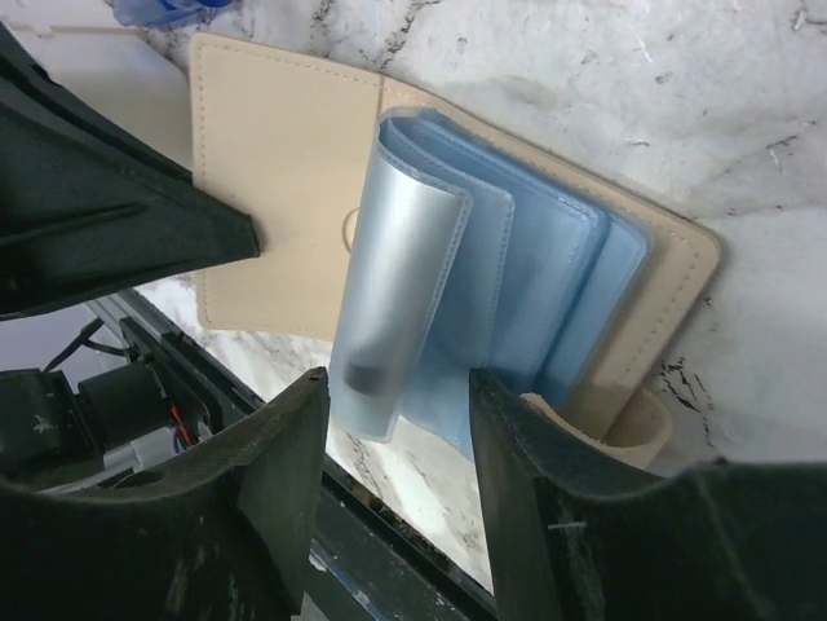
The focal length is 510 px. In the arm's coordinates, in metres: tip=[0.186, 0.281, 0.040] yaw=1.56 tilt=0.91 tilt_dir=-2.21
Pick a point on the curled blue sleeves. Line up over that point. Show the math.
Curled blue sleeves: at (517, 298)
Going straight down, the gripper lands at: (397, 380)
Gap right in the image ≈ 0.032 m
Gap up in the image ≈ 0.030 m
Image right, in the arm's axes = (cos(yaw), sin(yaw)) = (cos(1.56), sin(1.56)) = (0.011, 1.000)
Image up, in the arm's axes = (-sin(yaw), cos(yaw)) = (-1.000, 0.011)
Move = gap right × image right + gap up × image up = 0.032 × (0.011, 1.000) + 0.030 × (-1.000, 0.011) = (-0.030, 0.032) m
Target = tip + move = (0.186, 0.281) + (-0.030, 0.032) = (0.156, 0.313) m
Distance to move = √((-0.030)² + 0.032²) = 0.044 m
Lined up to begin with (within 0.02 m)? 0.044 ≥ 0.02, so no
